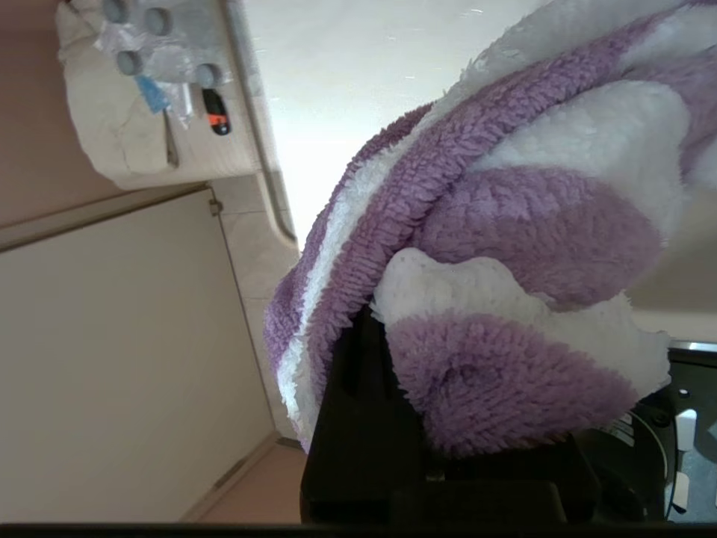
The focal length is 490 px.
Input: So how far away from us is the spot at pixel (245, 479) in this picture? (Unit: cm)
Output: 170.9 centimeters
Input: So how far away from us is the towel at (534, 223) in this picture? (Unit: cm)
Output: 8.7 centimeters
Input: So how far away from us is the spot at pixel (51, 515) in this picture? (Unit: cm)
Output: 120.4 centimeters
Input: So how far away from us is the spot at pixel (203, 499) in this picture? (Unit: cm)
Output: 157.8 centimeters
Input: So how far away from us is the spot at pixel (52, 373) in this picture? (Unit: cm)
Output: 120.3 centimeters
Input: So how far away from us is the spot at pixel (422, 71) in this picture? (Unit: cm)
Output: 31.2 centimeters
